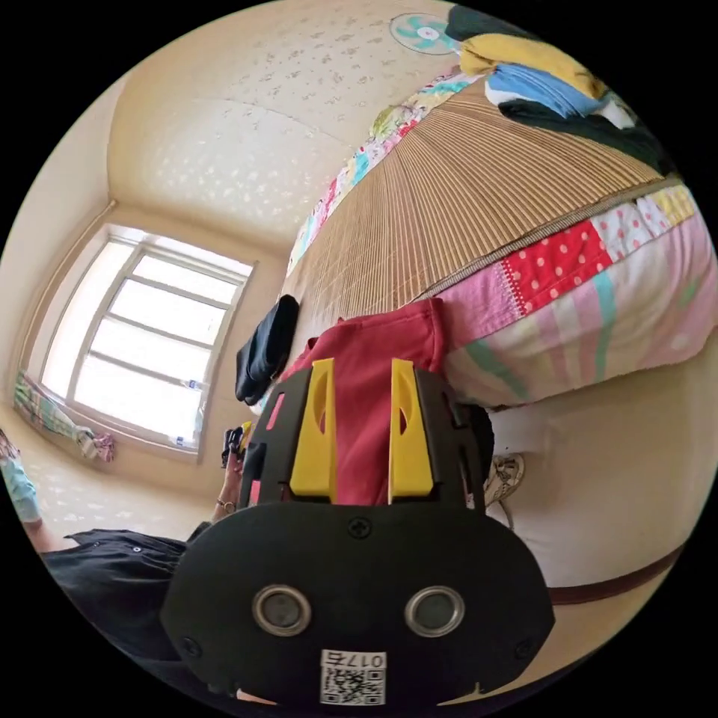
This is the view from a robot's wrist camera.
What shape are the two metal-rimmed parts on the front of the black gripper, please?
They are round.
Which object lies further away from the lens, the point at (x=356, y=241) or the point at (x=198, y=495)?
The more distant is the point at (x=198, y=495).
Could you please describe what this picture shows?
A fisheye view from a gripper with yellow fingers shows a red garment at the edge of a bed with a brown slatted mat and patchwork fabric, with folded clothes, a fan and a bright window in the room.
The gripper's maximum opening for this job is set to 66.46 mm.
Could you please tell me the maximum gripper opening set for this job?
The maximum gripper opening is set to 66.46 mm.
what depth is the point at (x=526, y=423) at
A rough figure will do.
Roughly 61 centimeters.
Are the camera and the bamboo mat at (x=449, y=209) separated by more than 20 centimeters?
Yes.
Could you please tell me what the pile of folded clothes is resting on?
The folded clothes are resting on the bed.
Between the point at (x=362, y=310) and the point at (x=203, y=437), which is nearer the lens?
Closer: the point at (x=362, y=310)
